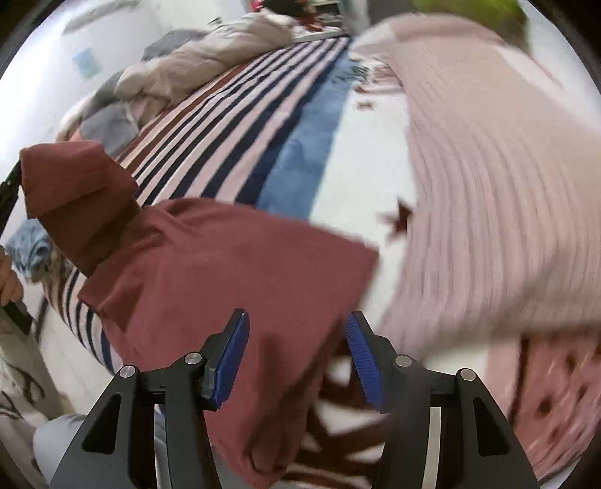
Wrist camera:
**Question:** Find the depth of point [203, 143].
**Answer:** Approximately 37.3 cm.

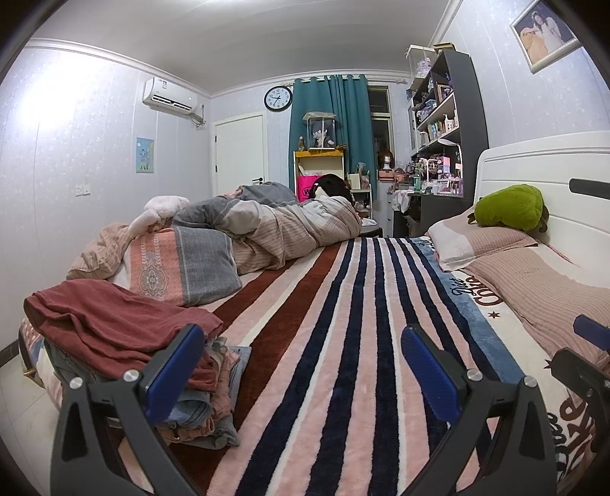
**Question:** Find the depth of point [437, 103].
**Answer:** Approximately 146.1 cm.

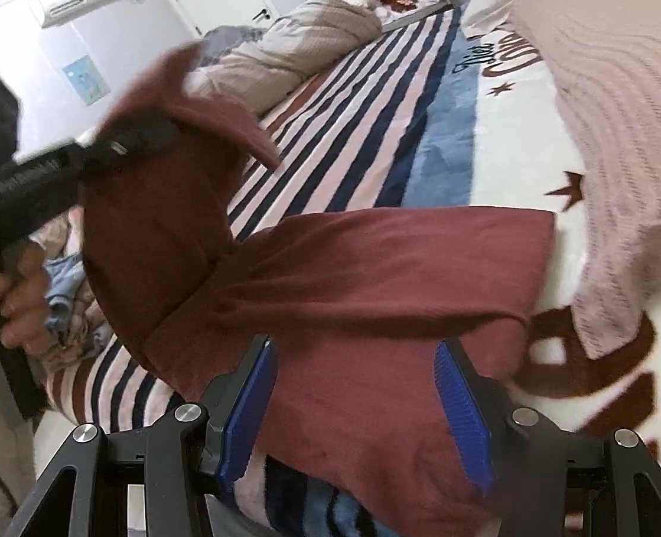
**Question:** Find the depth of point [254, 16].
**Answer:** Approximately 272.4 cm.

